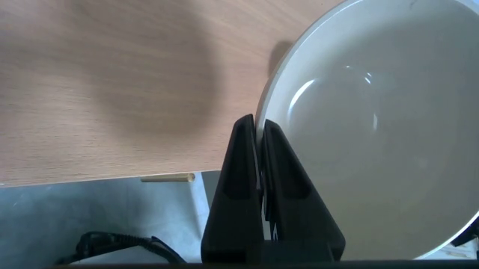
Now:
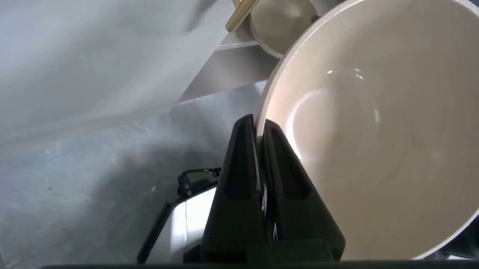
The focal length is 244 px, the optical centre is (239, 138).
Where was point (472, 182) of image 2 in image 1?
out of view
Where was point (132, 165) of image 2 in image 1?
[41, 207]
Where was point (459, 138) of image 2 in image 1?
out of view
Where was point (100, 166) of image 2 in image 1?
[7, 202]
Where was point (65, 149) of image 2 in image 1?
out of view
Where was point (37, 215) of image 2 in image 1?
out of view
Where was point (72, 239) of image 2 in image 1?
out of view
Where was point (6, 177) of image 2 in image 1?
out of view
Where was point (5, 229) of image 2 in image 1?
out of view
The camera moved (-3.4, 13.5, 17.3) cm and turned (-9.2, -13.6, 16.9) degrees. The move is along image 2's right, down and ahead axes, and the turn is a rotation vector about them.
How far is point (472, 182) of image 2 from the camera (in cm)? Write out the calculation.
Same point in image 1: out of view, so can't triangulate
Estimated depth ~ 15.4 cm
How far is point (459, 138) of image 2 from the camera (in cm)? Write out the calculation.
Same point in image 1: out of view, so can't triangulate
Estimated depth ~ 15.9 cm
